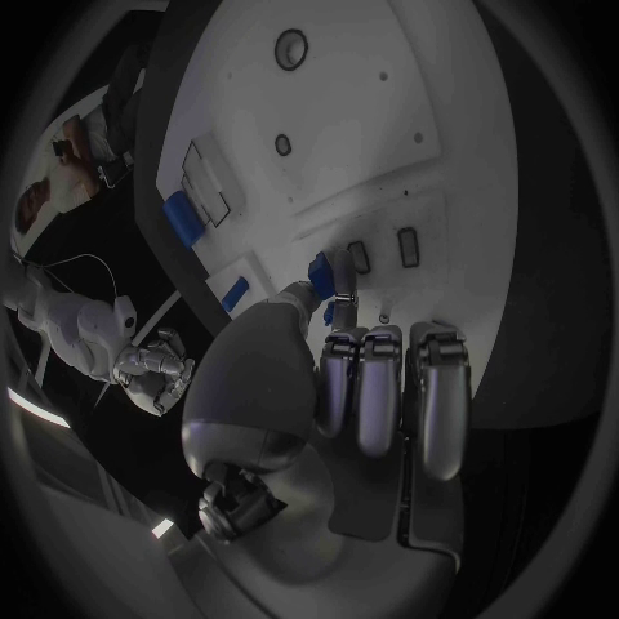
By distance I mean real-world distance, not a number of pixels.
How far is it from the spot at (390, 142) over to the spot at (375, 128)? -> roughly 1.0 cm
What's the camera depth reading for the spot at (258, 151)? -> 10.5 cm.
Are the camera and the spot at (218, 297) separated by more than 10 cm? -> yes
